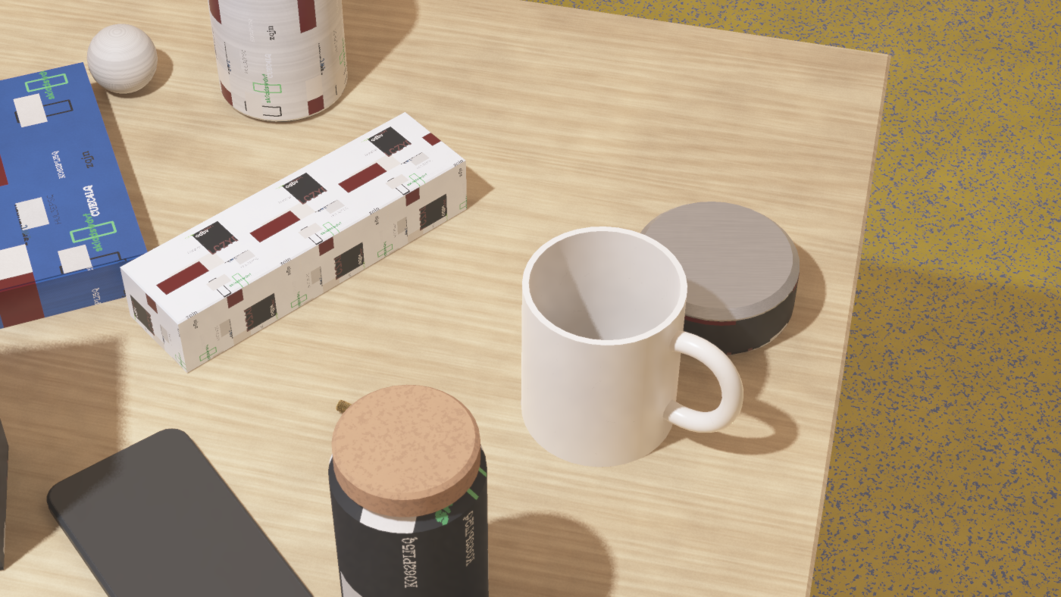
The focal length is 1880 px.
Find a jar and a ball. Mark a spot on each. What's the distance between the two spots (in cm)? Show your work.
Jar: at (409, 496), depth ≈ 72.9 cm
Ball: at (122, 58), depth ≈ 106.1 cm
Offset in the image plane ≈ 28.1 cm
Depth offset = 106.1 - 72.9 = 33.2 cm
Distance = √(offset in the image plane² + depth offset²) = √(28.1² + 33.2²) = 43.5 cm
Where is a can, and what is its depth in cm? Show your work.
Pixel: (731, 272)
Opposite edges: (701, 202), (764, 345)
Span in pixels = √((764 - 701)² + (345 - 202)²) = 156 px
Physical span ≈ 8.5 cm
Distance from the camera = focal length × physical span / span in pixels = 1880 × 8.5 / 156 = 102.4 cm
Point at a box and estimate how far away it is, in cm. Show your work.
Pixel: (294, 240)
Opposite edges: (141, 327), (448, 148)
Span in pixels = √((448 - 141)² + (327 - 148)²) = 355 px
Physical span ≈ 18.7 cm
Distance from the camera = focal length × physical span / span in pixels = 1880 × 18.7 / 355 = 99.0 cm
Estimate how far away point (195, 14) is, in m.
1.141
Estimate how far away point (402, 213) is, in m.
0.986
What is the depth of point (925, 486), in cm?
166.2
